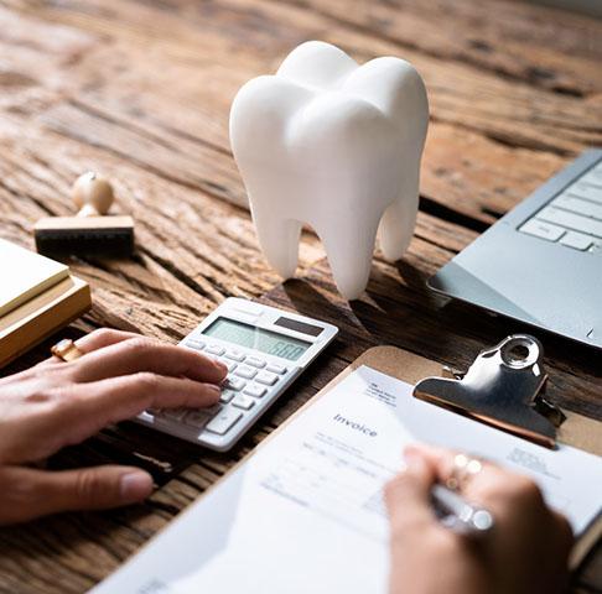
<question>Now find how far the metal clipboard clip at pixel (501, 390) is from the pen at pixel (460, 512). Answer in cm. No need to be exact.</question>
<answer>Around 14 cm, point to point.</answer>
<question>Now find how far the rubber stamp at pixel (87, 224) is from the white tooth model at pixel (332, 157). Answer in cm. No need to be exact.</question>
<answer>Around 25 cm, point to point.</answer>
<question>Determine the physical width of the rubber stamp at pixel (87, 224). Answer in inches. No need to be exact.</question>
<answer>3 in, roughly.</answer>
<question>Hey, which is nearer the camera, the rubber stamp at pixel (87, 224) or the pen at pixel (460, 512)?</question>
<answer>The pen, by the look of it.</answer>
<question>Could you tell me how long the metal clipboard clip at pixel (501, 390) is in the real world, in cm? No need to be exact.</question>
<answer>It measures roughly 10 cm.</answer>
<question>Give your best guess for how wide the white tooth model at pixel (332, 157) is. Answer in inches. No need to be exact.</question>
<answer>It measures about 5 in.</answer>
